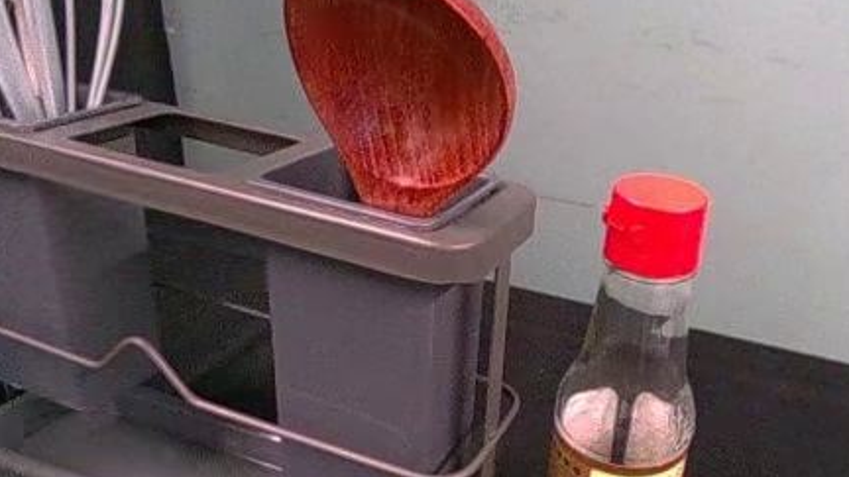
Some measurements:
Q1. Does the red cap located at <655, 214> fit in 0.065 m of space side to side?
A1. yes

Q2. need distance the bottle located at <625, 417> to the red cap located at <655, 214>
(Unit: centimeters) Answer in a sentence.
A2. Measured in 3D, the distance from the bottle located at <625, 417> to the red cap located at <655, 214> is 6.8 cm.

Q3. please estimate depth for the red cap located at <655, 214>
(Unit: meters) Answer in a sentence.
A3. The range from the camera to the red cap located at <655, 214> is 0.213 m.

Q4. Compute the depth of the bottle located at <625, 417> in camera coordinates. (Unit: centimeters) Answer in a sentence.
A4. Looking through the camera, the bottle located at <625, 417> is about 24.2 cm away.

